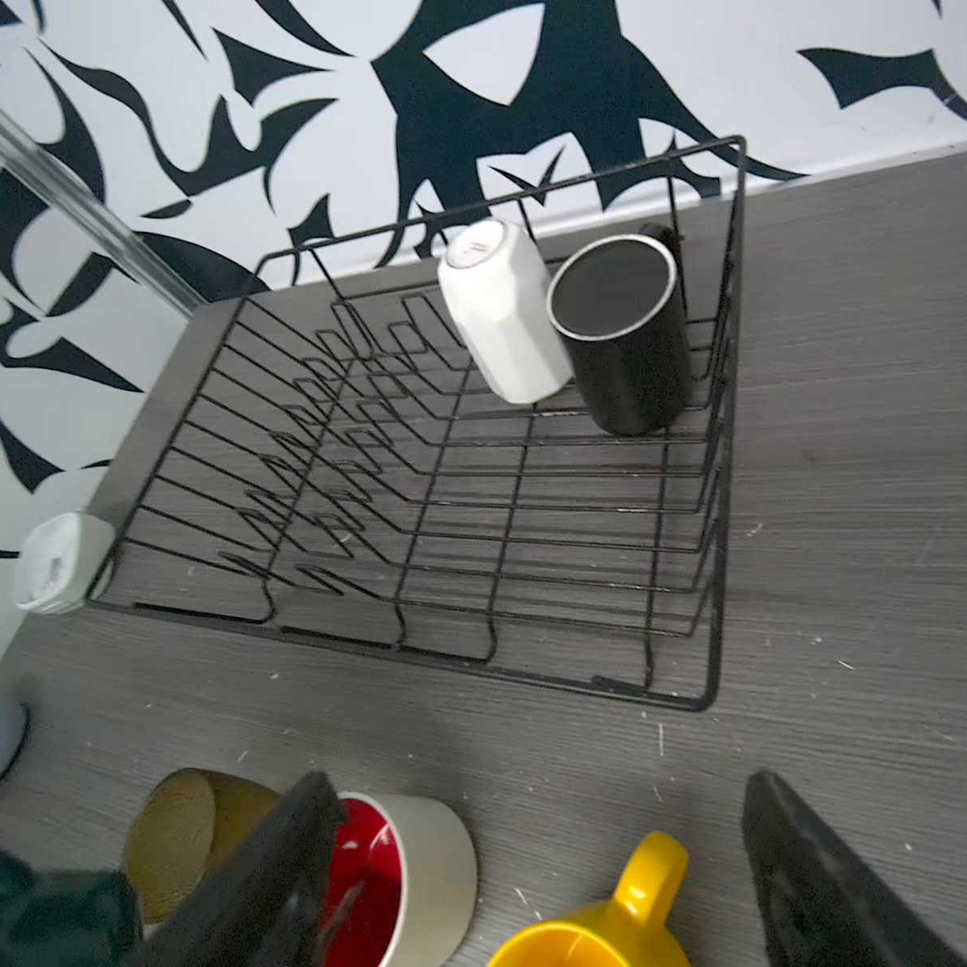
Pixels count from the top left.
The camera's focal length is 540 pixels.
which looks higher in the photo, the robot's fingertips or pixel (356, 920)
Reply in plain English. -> In the photo, the robot's fingertips appear higher than pixel (356, 920).
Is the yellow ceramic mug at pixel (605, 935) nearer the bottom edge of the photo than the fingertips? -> Yes.
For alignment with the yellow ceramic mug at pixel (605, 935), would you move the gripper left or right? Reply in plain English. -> For alignment with the yellow ceramic mug at pixel (605, 935), the direction of travel is right.
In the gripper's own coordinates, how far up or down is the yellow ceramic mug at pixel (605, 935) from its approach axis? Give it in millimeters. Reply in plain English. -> In the tool frame, the up-or-down offset from the tool line to the yellow ceramic mug at pixel (605, 935) is 151 millimetres down.
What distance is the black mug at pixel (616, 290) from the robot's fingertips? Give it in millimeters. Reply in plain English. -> The distance separating the black mug at pixel (616, 290) from the fingertips is 287 millimetres.
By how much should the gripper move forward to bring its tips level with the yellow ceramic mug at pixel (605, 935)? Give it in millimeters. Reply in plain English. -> In the gripper's forward direction, the gap from the tips to the yellow ceramic mug at pixel (605, 935) measures 52 millimetres.
